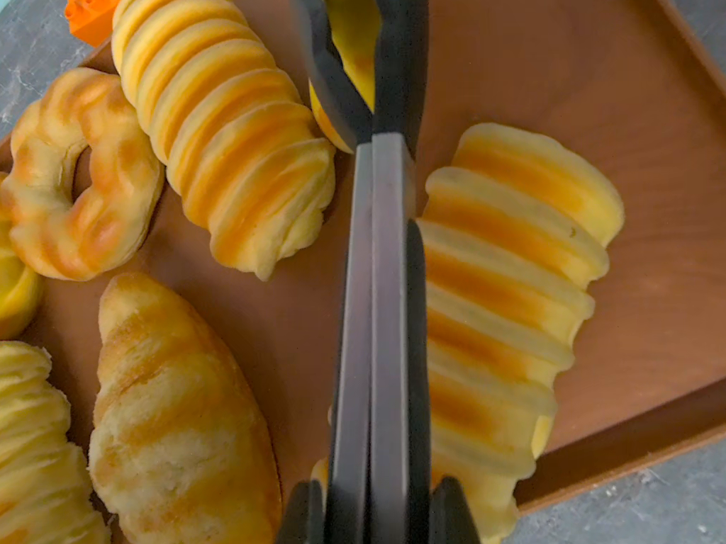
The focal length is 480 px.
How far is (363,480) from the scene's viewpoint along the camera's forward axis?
0.081 m

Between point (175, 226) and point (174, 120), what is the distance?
2.43 inches

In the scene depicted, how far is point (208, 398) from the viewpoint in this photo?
0.190 m

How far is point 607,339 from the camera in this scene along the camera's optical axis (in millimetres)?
160

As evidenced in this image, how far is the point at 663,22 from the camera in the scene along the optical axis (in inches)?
5.93

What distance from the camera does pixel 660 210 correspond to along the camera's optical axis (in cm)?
15.5

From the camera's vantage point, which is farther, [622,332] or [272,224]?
[272,224]

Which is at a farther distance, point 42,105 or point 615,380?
point 42,105

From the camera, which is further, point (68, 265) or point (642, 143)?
point (68, 265)

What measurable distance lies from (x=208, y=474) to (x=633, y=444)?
0.147m

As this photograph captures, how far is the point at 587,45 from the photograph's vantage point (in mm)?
166

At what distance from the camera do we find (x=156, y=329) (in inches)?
7.96

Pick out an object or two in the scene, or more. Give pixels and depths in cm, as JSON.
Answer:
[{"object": "tray", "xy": [718, 214], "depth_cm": 14.8}]

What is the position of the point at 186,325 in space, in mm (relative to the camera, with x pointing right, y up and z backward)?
(-75, -21, -208)

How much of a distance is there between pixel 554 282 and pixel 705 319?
59 mm

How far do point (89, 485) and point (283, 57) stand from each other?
218 mm

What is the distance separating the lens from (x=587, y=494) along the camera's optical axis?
0.536 ft

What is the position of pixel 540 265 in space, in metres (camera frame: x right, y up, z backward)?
(0.050, 0.002, -0.131)
